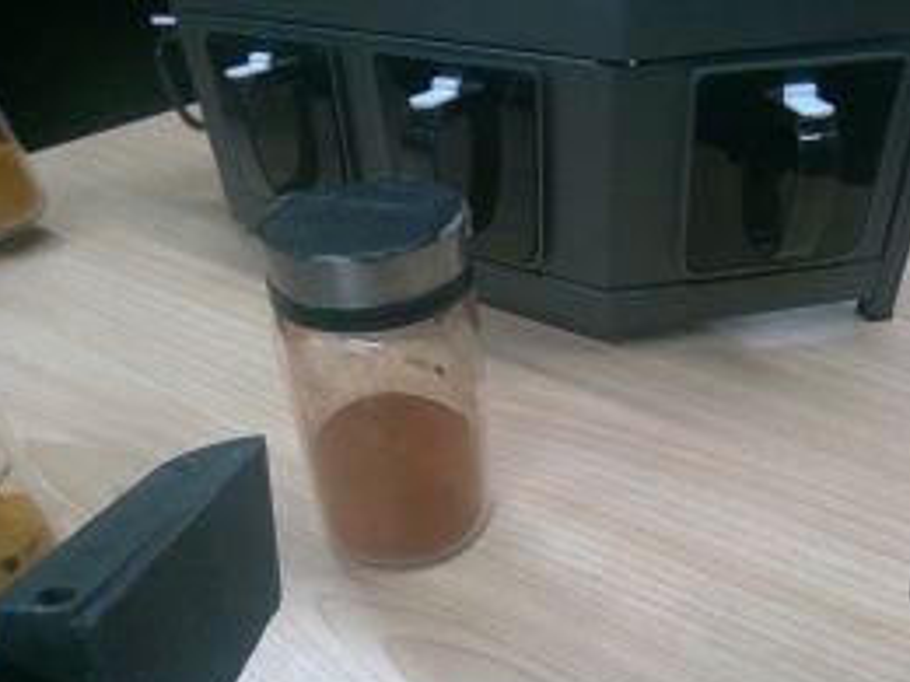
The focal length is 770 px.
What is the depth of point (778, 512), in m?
0.30
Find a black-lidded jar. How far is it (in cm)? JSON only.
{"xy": [386, 375], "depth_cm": 23.5}
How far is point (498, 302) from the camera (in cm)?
43.3
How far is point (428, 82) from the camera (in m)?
0.37
